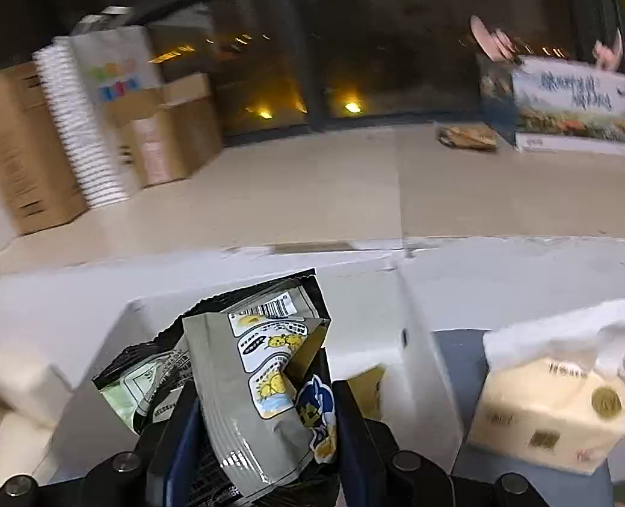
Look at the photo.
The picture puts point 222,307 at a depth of 13 cm.
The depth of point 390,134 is 73 cm.
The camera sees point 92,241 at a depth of 54 cm.
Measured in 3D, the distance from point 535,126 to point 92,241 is 77 cm.
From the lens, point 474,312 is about 38 cm away.
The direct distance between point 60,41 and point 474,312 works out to 84 cm.
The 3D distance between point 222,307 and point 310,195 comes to 39 cm.
